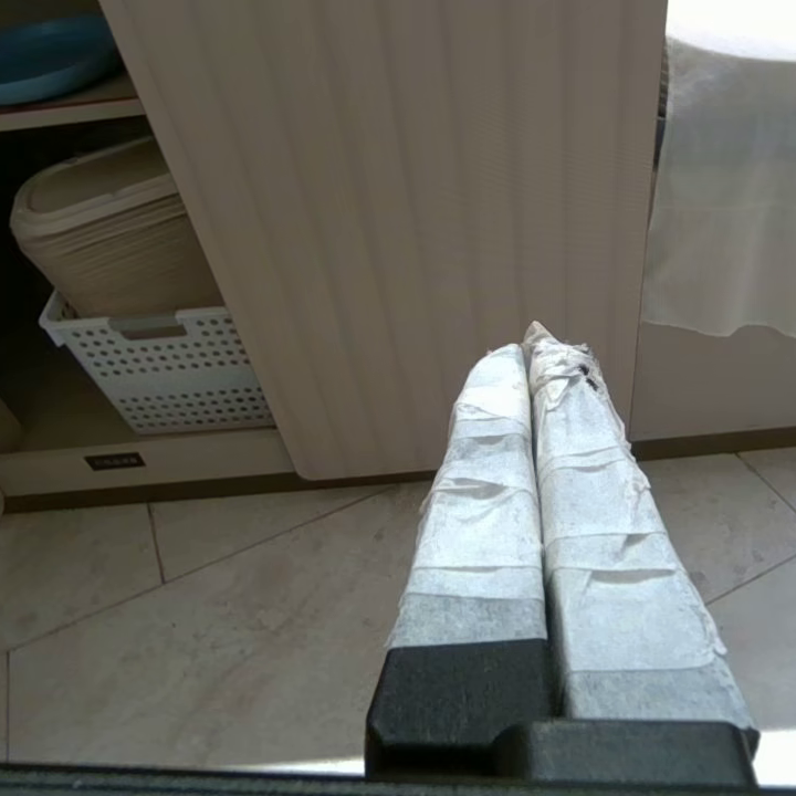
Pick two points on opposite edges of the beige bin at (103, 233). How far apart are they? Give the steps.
Real span: about 18.1 cm
Endpoints: (73, 159), (137, 314)
Span in pixels = sqrt((137 - 73)^2 + (314 - 159)^2) = 168 px
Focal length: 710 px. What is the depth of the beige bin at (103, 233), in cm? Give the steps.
Depth = focal length * real span / span in pixels = 710 * 18.1 / 168 = 76.5 cm
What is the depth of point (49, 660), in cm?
79.9
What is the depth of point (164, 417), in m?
0.914
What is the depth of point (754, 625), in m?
0.738
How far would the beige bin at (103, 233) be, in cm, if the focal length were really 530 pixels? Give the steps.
Depth = focal length * real span / span in pixels = 530 * 18.1 / 168 = 57.1 cm
